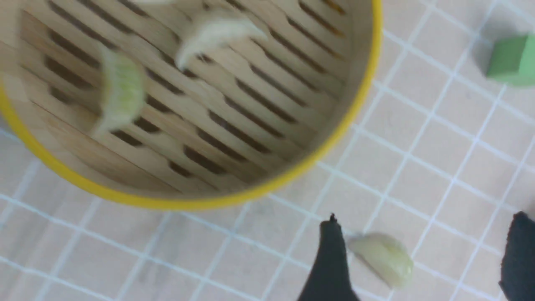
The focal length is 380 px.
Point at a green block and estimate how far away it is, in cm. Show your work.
Position in the image: (511, 66)
Endpoints: (510, 38), (510, 85)
Span in pixels = 85 − 38 = 47 px
True span ≈ 3.8 cm
Depth = focal length × true span / span in pixels = 380 × 3.8 / 47 = 30.7 cm
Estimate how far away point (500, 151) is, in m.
0.324
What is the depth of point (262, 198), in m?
0.286
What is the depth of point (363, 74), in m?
0.252
